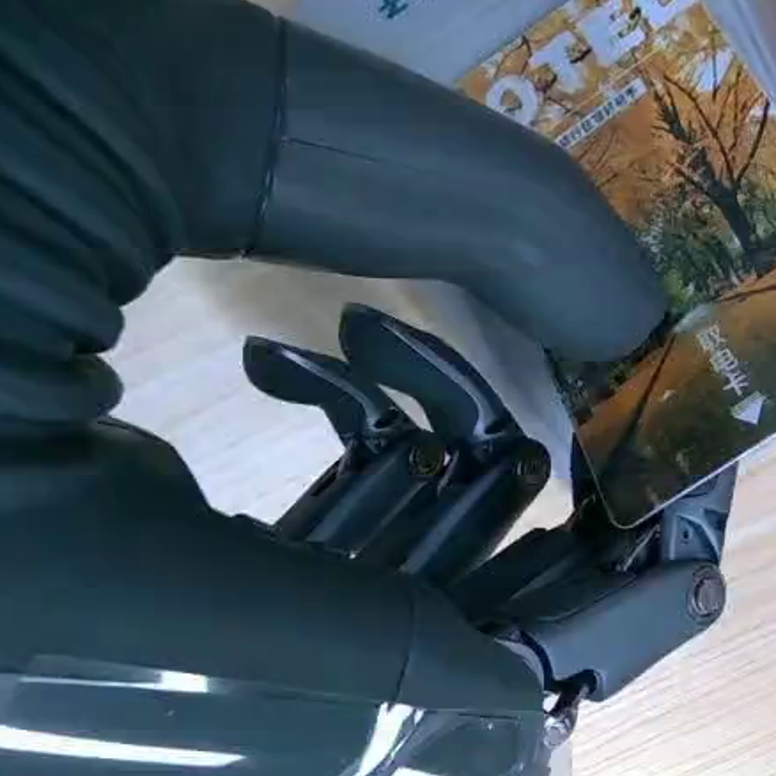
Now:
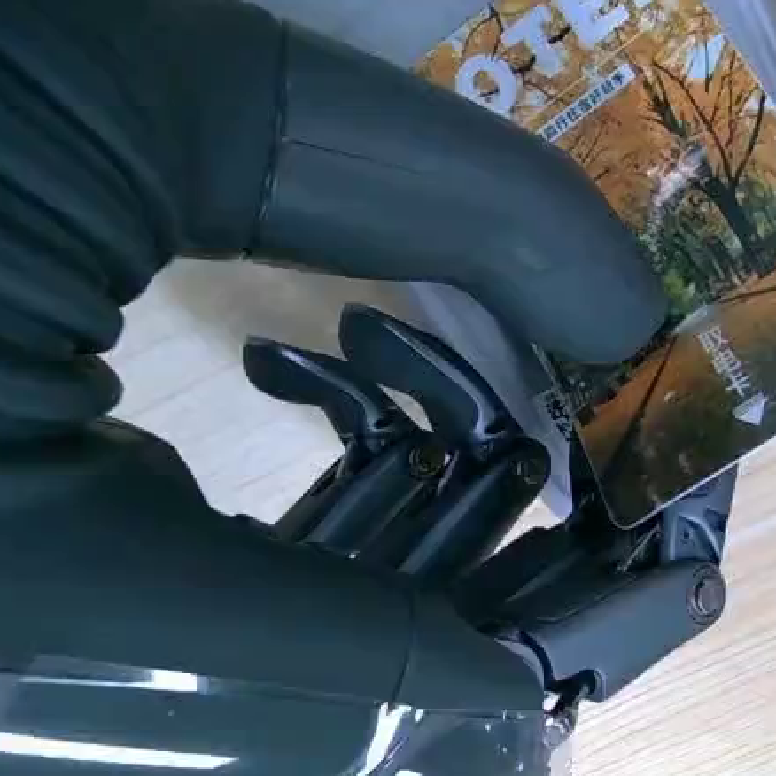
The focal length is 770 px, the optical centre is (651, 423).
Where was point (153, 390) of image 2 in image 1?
[195, 396]
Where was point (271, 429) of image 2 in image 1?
[306, 432]
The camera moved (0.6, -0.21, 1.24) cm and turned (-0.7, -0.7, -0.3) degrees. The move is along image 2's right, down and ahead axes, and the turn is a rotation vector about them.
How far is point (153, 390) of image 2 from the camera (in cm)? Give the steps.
Same point in image 1: (195, 396)
Lens distortion: small
Corrected for the turn = (195, 396) rotated by (0.7, 0.7, 0.3) degrees = (208, 384)
Shift in x = 208 - 153 = 55 px
Pixels from centre = 208 - 651 = -443 px
Depth = (focal length * move right - pixels from centre * move ahead) / shift = (770 * 0.6 - (-443) * 1.24) / 55 = (462 - (-549.32)) / 55 = 1011.32 / 55 = 18.4 cm
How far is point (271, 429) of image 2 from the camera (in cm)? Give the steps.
Same point in image 1: (306, 432)
Lens distortion: small
Corrected for the turn = (306, 432) rotated by (0.7, 0.7, 0.3) degrees = (317, 421)
Shift in x = 317 - 271 = 46 px
Pixels from centre = 317 - 651 = -334 px
Depth = (focal length * move right - pixels from centre * move ahead) / shift = (770 * 0.6 - (-334) * 1.24) / 46 = (462 - (-414.16)) / 46 = 876.16 / 46 = 19.0 cm
